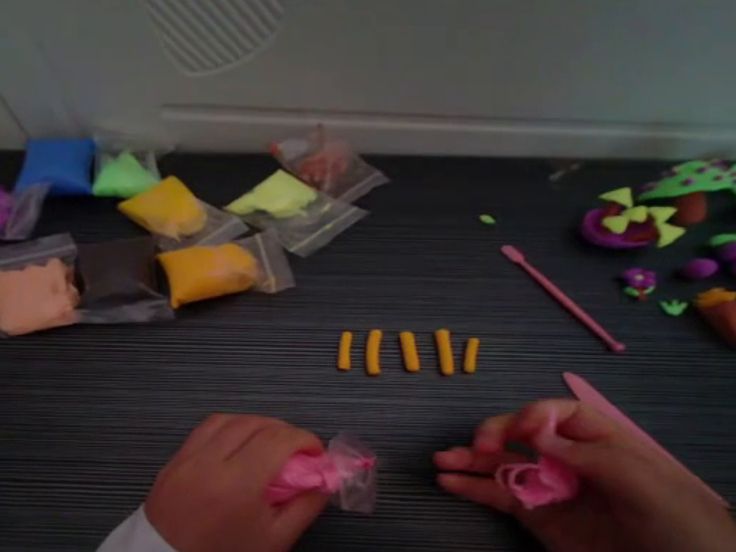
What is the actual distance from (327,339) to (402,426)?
0.08 metres

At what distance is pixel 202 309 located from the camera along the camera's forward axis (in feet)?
0.87

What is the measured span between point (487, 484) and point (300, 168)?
27.0 centimetres

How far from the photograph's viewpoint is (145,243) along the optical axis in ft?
0.91

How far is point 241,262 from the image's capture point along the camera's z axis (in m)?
0.27

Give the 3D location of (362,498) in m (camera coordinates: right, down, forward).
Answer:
(0.000, 0.123, 0.175)

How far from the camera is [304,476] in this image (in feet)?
0.56

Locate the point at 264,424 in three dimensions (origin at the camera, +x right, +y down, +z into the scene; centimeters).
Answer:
(-4.4, 8.5, 18.3)

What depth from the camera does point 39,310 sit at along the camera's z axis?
0.763 ft

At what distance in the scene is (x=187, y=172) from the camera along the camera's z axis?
416 mm

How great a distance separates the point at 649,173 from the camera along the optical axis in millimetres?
404

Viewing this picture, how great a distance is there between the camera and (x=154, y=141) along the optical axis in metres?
0.34

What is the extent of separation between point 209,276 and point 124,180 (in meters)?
0.12

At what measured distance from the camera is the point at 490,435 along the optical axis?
0.20m

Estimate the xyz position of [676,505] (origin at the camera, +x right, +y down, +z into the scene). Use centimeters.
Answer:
(10.4, 10.4, 16.2)

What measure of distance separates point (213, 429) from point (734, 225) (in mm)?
397
